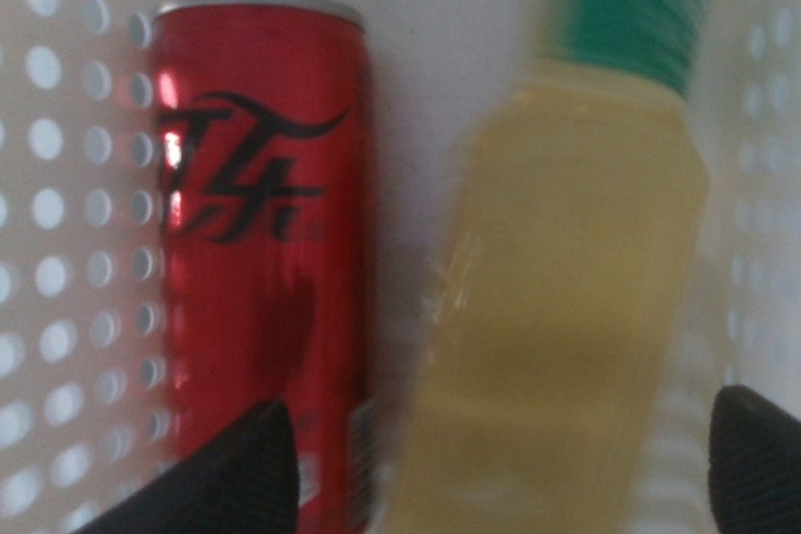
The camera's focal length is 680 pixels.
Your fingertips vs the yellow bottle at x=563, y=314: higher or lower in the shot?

Lower

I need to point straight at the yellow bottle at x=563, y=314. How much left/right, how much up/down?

0.017 metres to the right, 0.001 metres up

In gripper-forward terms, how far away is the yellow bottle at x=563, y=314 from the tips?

Approximately 0.055 metres

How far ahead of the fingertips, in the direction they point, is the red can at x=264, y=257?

Approximately 0.058 metres

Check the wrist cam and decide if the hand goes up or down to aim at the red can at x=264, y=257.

Up

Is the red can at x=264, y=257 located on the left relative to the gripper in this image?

Yes

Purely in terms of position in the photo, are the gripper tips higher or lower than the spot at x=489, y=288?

Lower

